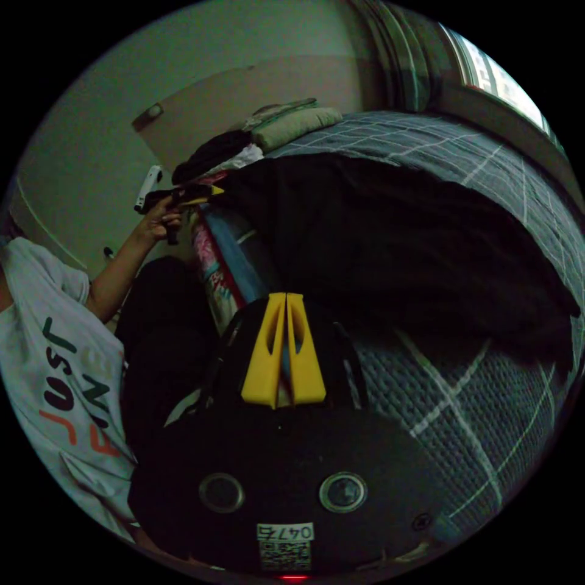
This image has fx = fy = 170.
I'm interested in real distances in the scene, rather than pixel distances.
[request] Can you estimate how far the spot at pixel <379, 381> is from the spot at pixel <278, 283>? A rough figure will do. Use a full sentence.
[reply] The spot at pixel <278, 283> and the spot at pixel <379, 381> sit about 8in from each other.
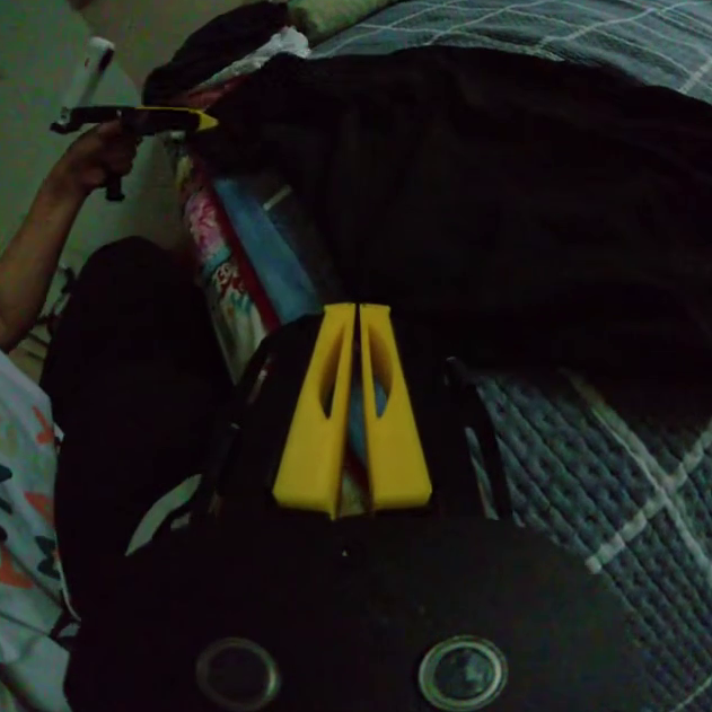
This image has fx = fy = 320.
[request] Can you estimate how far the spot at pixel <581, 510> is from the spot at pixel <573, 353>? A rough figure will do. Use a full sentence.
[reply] The spot at pixel <573, 353> and the spot at pixel <581, 510> sit about 4in from each other.
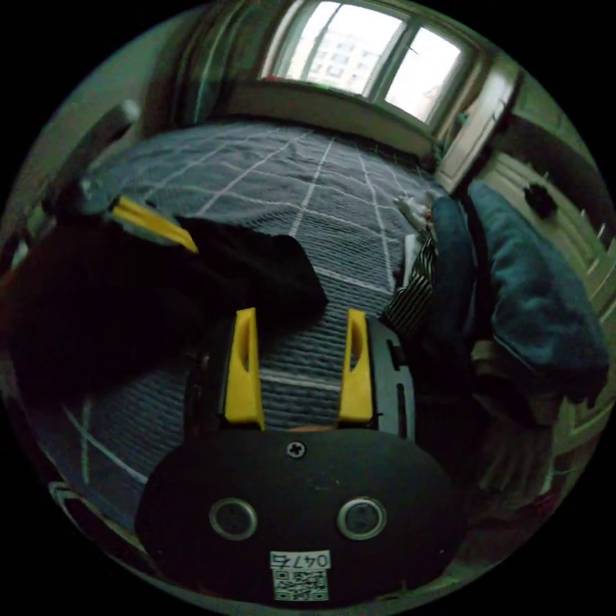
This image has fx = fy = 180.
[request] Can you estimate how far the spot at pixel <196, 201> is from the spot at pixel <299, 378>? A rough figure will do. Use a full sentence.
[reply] The spot at pixel <299, 378> and the spot at pixel <196, 201> sit about 18in from each other.
